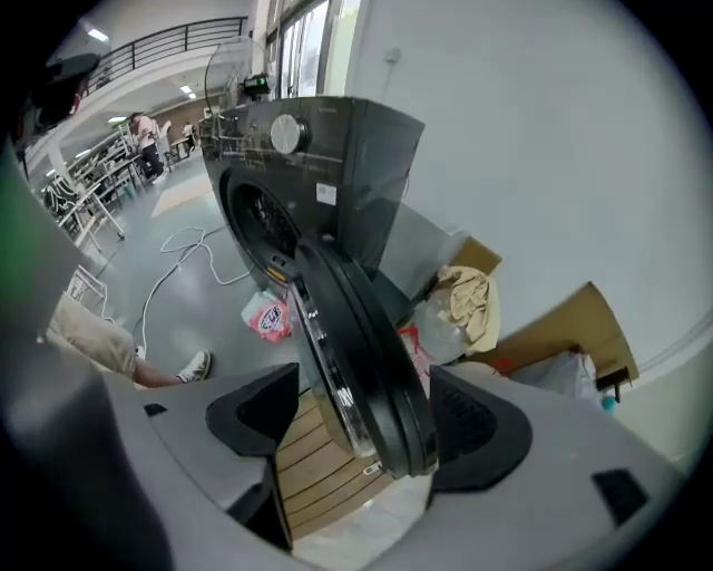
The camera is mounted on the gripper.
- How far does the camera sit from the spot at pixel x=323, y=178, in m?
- 0.254 meters
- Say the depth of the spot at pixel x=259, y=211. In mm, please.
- 639 millimeters
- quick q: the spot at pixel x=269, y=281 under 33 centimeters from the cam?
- nope
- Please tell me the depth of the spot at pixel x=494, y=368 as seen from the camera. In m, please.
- 0.583 meters
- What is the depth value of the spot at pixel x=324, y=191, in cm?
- 27.2 centimeters
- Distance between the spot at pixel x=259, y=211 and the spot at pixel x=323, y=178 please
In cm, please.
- 55.7 centimeters
